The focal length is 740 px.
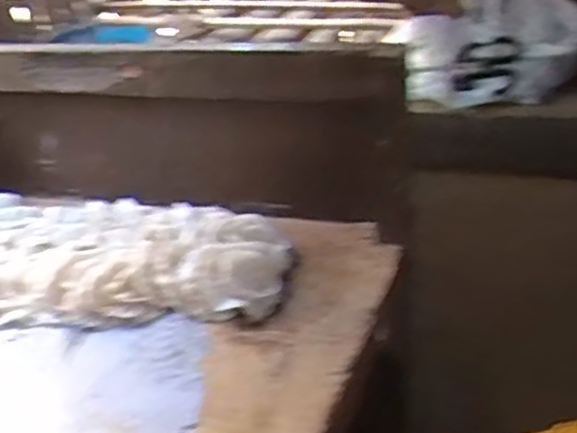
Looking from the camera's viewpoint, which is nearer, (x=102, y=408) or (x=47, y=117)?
(x=102, y=408)

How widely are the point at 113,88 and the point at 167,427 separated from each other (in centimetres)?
39.0

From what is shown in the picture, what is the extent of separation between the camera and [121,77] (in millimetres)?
754

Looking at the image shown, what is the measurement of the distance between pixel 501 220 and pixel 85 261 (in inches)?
16.14

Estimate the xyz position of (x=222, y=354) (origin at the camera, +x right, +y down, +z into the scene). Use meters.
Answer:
(-0.052, 0.109, 0.583)

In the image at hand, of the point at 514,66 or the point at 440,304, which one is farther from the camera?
the point at 440,304

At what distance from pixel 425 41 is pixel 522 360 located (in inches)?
14.68

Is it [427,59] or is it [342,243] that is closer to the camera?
[342,243]

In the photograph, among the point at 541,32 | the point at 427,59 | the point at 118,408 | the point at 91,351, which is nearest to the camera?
the point at 118,408

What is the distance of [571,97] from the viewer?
0.70m

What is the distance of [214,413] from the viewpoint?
0.52 meters

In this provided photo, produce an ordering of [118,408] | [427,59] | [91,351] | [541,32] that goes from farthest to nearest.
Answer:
[427,59]
[541,32]
[91,351]
[118,408]

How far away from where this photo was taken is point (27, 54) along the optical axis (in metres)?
0.76

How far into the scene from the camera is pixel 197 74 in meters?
0.72

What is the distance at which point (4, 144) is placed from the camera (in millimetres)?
854

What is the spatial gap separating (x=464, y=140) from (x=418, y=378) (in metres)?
0.30

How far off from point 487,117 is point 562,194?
10.3 centimetres

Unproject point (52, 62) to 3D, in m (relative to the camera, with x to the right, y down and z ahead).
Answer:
(-0.243, -0.158, 0.755)

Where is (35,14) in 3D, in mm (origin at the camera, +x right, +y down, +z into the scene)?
(-359, -287, 1039)

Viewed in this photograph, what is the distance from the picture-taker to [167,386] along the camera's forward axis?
54.9 cm

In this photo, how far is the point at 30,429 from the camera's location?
527 mm

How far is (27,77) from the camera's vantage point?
2.556 ft

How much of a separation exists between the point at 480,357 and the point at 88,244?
455mm
